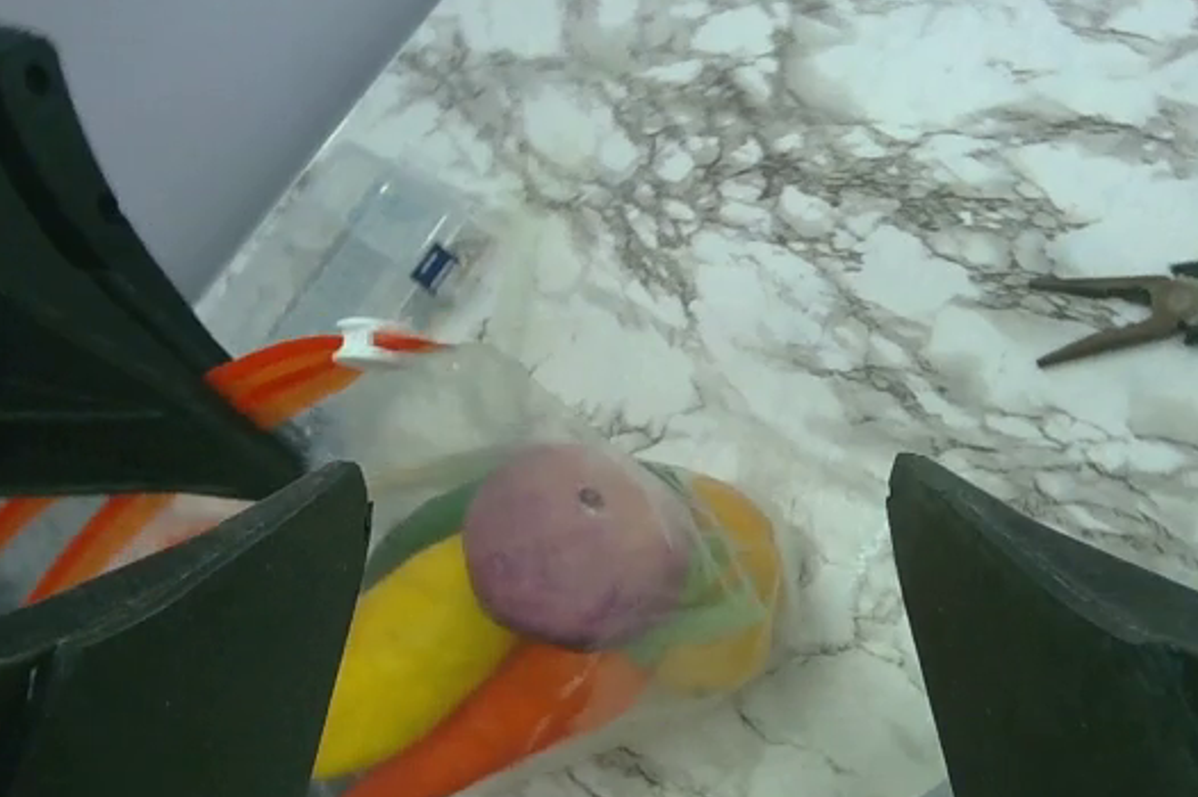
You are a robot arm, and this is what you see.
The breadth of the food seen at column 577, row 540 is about 8cm.
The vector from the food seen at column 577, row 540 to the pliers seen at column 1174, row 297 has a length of 27cm.
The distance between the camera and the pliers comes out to 37cm.
